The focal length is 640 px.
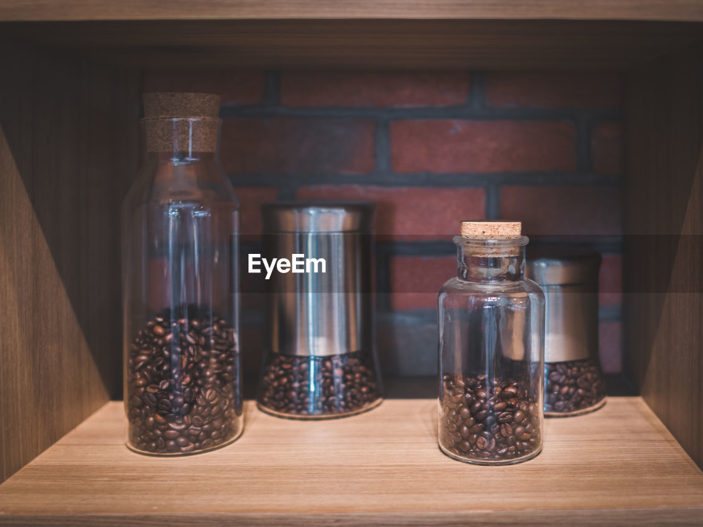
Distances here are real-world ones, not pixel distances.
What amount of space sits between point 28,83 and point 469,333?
1.65ft

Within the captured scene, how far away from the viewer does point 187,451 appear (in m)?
0.64

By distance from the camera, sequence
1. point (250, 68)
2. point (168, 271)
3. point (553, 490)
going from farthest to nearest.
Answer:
point (250, 68)
point (168, 271)
point (553, 490)

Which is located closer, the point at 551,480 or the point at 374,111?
the point at 551,480

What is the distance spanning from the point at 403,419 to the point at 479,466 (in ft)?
0.45

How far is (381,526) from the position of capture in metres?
0.52

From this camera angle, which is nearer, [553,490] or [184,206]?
[553,490]

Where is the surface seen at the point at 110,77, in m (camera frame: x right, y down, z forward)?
(-0.30, -0.23, 0.79)

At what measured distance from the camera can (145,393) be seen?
2.11ft

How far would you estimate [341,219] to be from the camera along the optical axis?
724 millimetres

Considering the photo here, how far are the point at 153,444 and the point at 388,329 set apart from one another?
0.38 meters

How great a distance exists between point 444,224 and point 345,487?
44 centimetres

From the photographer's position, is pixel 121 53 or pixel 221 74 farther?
pixel 221 74

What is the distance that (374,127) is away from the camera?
0.89m

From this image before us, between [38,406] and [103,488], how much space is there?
131mm

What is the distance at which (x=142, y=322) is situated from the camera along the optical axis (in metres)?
0.66

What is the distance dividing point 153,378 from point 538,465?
0.39 m

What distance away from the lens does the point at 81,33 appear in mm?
593

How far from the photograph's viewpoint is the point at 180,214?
656mm

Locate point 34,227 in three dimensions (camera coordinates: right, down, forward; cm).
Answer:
(-31, -4, 63)

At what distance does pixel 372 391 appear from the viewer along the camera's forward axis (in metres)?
0.77

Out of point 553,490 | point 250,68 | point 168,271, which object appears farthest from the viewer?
point 250,68

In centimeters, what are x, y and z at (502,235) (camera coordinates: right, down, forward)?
(14, -3, 61)
